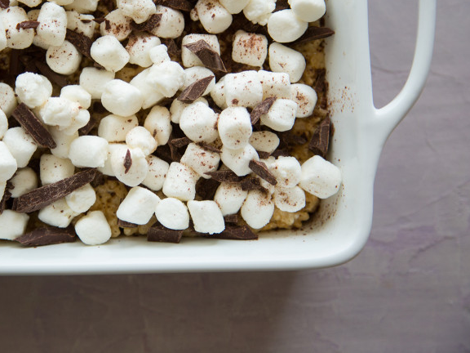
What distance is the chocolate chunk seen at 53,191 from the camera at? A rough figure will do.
22 centimetres
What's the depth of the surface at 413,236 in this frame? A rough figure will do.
26 centimetres
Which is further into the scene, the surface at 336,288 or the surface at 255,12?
the surface at 336,288
